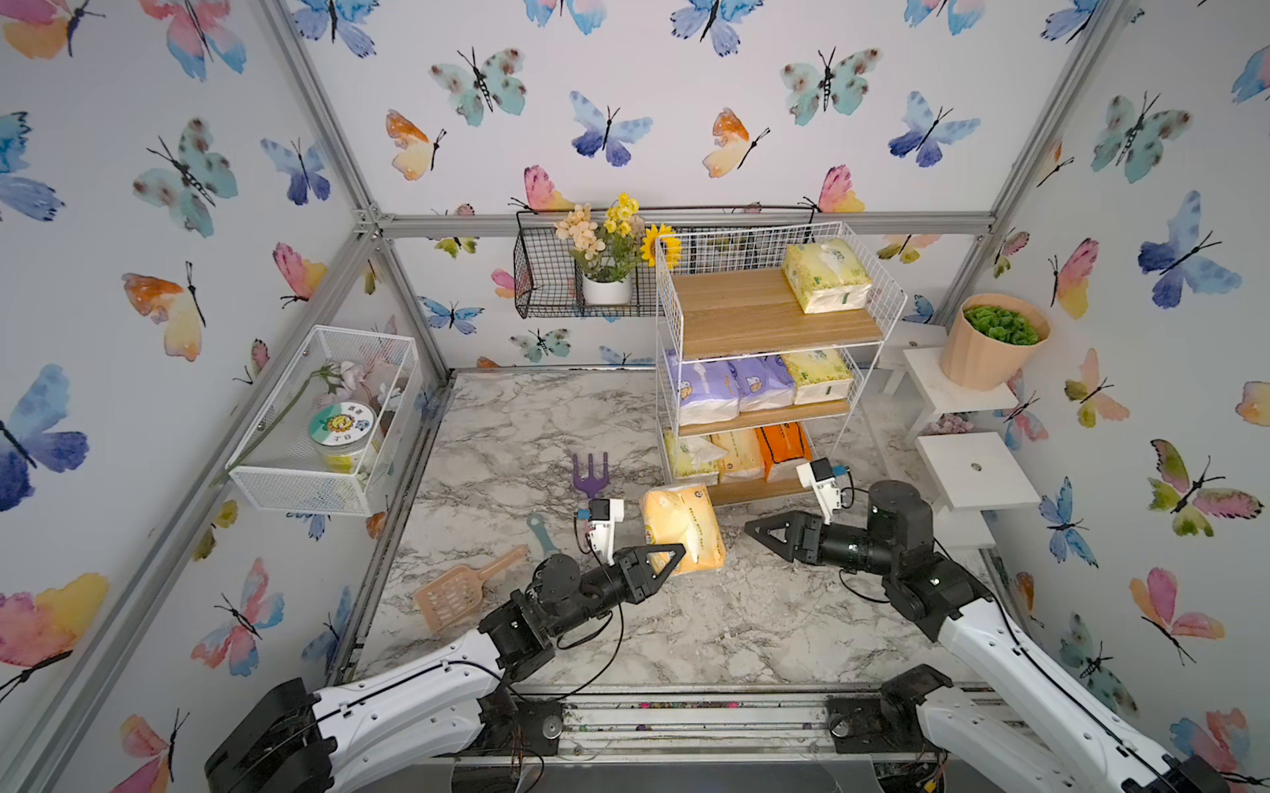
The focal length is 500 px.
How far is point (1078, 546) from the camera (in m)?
0.788
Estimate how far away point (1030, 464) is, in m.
0.889
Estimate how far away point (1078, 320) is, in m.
0.786
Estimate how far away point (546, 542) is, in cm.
94.9
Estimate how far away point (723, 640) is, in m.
0.840
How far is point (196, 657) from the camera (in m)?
0.613
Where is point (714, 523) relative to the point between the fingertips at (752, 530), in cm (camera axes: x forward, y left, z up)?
-0.7, 5.6, 1.2
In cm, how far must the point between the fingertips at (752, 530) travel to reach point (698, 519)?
8.4
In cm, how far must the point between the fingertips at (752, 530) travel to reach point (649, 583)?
17.1
